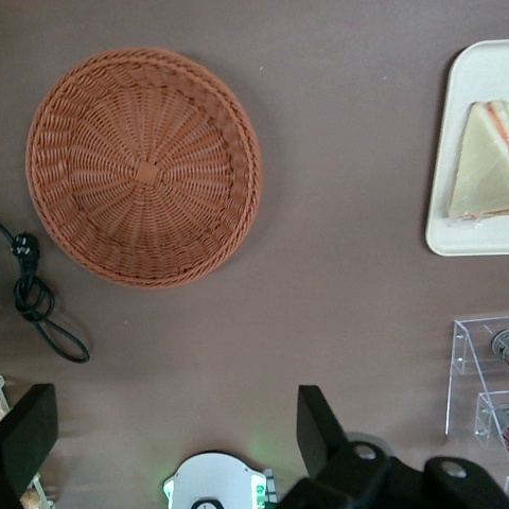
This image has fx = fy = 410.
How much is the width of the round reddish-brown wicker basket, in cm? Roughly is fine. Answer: Approx. 29 centimeters
